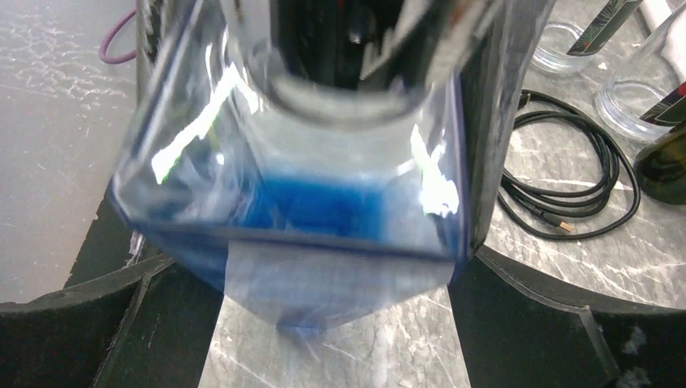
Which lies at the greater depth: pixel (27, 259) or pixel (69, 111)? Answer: Pixel (69, 111)
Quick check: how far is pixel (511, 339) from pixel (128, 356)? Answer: 3.6 in
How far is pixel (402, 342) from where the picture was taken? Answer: 12.1 in
